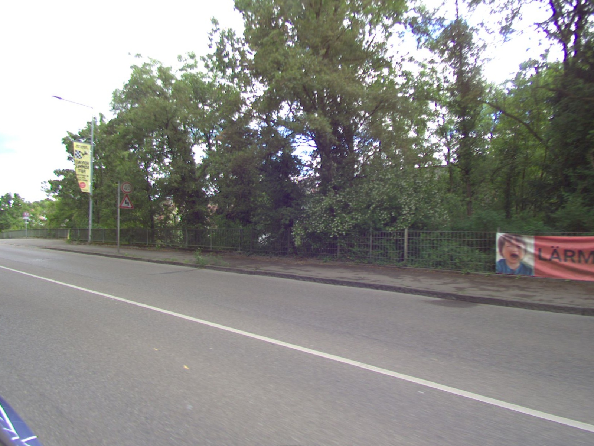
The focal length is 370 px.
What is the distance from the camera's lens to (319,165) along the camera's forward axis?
14.5 m

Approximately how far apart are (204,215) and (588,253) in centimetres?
1917

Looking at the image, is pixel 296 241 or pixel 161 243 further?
pixel 161 243

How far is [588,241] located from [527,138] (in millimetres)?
8756

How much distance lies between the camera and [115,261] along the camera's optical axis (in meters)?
17.0

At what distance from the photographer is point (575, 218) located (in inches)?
339

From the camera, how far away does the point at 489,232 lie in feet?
35.0

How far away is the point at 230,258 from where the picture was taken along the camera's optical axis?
633 inches

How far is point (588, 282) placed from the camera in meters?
8.15

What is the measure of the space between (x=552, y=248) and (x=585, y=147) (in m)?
4.04

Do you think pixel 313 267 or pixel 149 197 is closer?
pixel 313 267

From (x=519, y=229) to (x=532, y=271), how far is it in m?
1.23

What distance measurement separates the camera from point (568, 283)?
8.30 metres

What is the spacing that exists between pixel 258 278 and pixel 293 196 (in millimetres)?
4859

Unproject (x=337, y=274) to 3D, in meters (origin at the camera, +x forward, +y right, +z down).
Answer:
(10.37, 1.13, 1.40)

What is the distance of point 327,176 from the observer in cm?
1440

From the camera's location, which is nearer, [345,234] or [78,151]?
[345,234]

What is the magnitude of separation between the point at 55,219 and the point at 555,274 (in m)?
47.8

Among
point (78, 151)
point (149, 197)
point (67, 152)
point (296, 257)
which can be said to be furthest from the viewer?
point (67, 152)

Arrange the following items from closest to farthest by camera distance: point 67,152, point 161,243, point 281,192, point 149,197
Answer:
point 281,192 < point 161,243 < point 149,197 < point 67,152

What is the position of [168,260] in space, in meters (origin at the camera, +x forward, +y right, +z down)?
(15.16, -5.27, 1.49)

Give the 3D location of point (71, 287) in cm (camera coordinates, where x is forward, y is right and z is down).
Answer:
(916, -562, 156)

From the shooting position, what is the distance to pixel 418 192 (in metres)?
12.7
